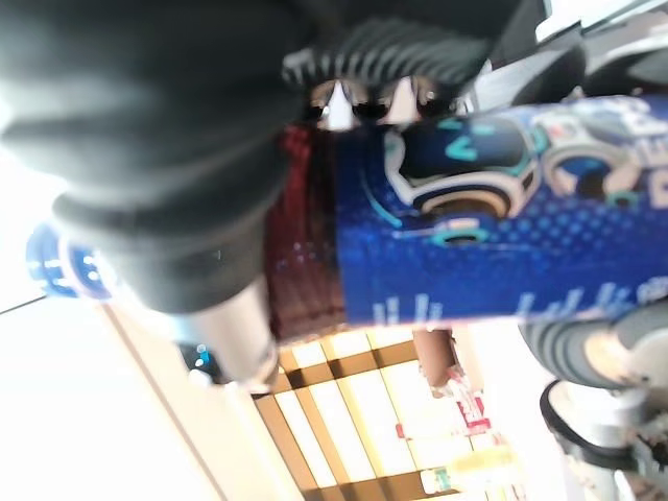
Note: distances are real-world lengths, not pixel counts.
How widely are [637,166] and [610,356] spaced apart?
63mm

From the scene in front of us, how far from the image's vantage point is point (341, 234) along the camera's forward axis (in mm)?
79

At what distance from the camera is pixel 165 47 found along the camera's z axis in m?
0.037

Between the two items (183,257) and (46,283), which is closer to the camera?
(183,257)

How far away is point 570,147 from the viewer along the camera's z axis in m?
0.073

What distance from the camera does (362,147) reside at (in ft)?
0.260

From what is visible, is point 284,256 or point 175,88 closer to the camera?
point 175,88

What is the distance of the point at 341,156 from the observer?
80 millimetres

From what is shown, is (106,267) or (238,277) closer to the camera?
(238,277)

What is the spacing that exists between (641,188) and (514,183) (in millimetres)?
27

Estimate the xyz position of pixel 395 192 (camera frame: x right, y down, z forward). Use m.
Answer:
(0.018, -0.017, 0.076)

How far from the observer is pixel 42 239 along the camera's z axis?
0.091m

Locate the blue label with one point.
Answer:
[500,239]

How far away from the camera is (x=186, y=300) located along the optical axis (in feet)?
0.215

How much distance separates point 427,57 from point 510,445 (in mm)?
760

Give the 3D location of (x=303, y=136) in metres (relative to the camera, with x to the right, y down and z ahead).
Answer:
(-0.004, -0.033, 0.083)

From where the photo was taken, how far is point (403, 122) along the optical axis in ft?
0.272

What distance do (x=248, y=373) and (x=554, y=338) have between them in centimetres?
10.7
